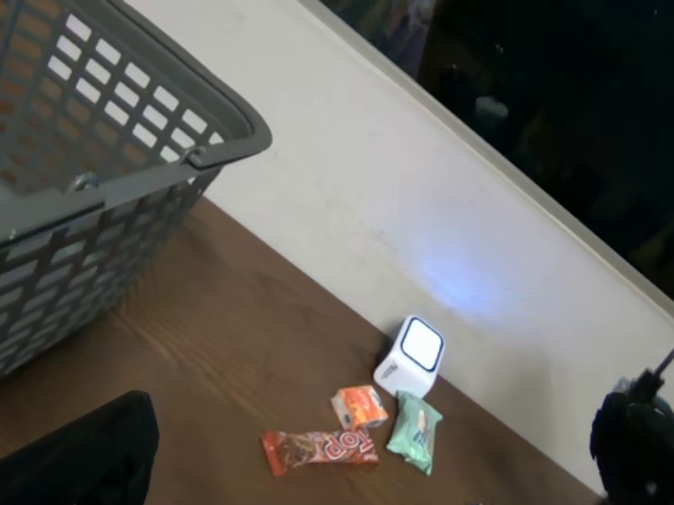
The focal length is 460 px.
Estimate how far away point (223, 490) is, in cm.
44.4
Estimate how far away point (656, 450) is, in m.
0.075
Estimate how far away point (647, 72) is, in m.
0.697
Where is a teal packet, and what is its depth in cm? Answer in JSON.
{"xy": [411, 443], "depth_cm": 64.0}
